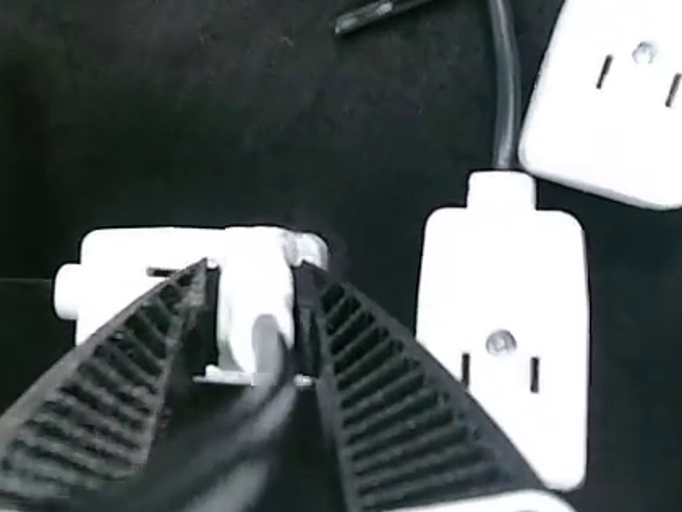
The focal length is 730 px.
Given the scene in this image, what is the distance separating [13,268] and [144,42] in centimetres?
7.0

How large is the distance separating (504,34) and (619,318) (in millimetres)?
69

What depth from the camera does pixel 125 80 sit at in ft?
0.616

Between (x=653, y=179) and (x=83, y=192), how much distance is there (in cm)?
13.8

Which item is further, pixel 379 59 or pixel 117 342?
pixel 379 59

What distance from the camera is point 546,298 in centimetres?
14.6

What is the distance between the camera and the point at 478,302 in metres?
0.148

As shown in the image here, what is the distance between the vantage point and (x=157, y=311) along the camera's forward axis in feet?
0.379

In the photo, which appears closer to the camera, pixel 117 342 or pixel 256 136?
pixel 117 342

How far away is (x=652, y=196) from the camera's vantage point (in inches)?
5.65

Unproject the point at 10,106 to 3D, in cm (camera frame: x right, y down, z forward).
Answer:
(-8.9, -4.0, 19.2)

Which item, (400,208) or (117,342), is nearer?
(117,342)

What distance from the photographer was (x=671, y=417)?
16.7 cm

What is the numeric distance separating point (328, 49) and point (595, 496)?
0.122 metres

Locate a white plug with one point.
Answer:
(133, 261)

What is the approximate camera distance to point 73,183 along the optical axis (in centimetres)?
19.2

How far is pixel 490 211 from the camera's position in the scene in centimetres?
14.8

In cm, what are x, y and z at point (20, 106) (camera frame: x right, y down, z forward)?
(-8.6, -4.0, 19.2)
